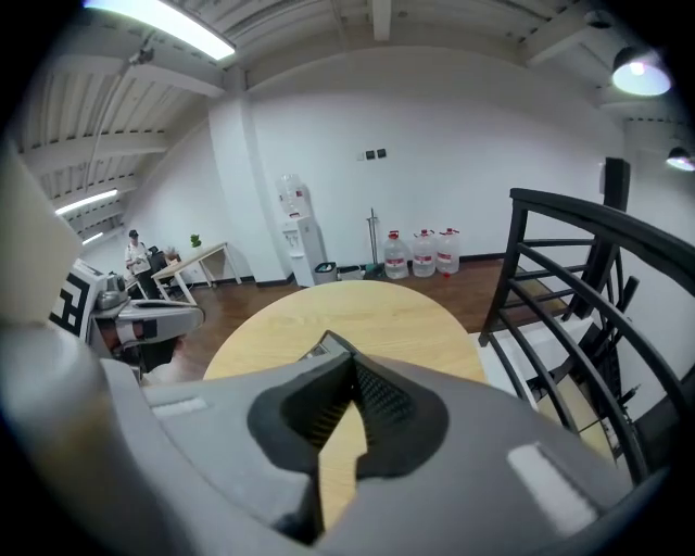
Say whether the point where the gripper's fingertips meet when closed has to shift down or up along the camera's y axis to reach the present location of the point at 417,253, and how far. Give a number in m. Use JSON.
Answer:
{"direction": "up", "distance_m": 0.248}

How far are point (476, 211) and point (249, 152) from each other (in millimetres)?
2518

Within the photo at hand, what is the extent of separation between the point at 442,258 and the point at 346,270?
1061mm

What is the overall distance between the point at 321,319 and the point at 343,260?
63.11 inches

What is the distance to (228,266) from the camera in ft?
7.37

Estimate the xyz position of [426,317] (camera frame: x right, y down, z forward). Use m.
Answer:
(0.177, 0.111, 0.368)

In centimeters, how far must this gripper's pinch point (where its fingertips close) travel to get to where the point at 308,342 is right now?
28.3

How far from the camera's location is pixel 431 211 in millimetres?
1596

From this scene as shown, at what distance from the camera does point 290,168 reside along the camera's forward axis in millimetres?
1533

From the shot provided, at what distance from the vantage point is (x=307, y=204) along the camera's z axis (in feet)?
5.51

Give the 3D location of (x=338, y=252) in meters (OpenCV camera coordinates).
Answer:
(-0.176, -0.230, 1.955)

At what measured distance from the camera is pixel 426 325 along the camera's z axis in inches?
13.64

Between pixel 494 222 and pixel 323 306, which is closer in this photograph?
pixel 323 306

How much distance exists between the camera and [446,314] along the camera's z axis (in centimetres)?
36.1

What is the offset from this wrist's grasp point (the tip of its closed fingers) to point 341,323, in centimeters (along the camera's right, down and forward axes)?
(-2.1, 7.5, 28.9)

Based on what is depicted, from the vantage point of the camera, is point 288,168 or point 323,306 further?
point 288,168

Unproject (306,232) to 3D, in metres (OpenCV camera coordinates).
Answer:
(-0.475, -0.398, 1.628)

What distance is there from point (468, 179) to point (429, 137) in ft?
1.94

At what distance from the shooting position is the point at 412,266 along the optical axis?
187.8 centimetres

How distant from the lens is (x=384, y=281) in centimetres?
178.9

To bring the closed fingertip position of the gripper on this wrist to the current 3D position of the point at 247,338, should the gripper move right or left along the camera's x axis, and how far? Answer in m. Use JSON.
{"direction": "left", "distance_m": 0.274}

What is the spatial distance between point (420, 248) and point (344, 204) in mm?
934

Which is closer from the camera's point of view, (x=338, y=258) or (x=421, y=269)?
(x=421, y=269)

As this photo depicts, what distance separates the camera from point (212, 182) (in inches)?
63.70

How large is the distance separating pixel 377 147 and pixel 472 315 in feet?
5.80
